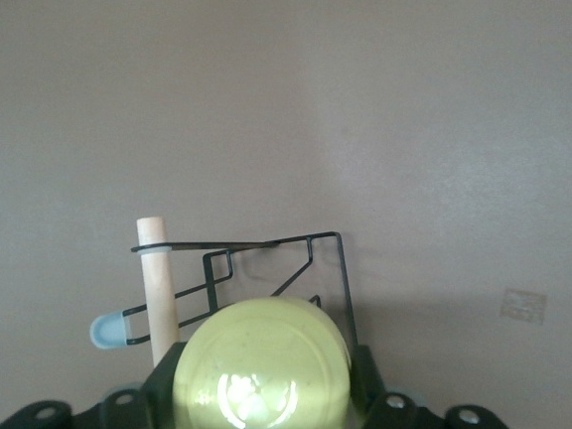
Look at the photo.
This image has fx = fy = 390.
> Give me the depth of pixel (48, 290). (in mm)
~434 millimeters
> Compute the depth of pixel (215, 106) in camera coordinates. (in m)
~0.382 meters
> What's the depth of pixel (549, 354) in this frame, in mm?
~278 millimeters
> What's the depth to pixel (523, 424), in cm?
~28.0 centimeters
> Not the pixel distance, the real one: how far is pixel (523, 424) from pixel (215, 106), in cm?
~37.8 centimeters
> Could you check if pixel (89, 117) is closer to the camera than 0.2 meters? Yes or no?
no
